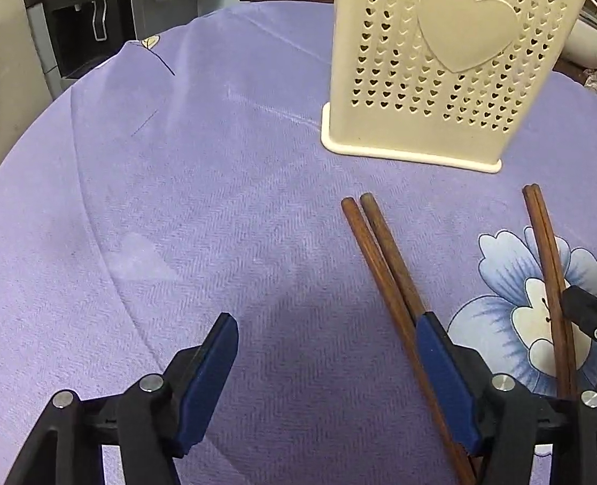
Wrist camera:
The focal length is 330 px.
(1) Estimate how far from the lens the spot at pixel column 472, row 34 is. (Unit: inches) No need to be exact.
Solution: Roughly 5 inches.
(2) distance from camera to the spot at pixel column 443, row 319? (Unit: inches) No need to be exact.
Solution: Roughly 5 inches.
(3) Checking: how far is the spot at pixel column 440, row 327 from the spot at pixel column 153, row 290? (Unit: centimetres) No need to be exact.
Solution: Roughly 12 centimetres.
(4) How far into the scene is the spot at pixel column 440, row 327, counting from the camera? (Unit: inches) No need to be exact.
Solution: Roughly 4 inches.
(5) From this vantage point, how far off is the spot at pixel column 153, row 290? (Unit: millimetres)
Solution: Roughly 144 millimetres.
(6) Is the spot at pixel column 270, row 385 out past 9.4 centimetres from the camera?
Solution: Yes.
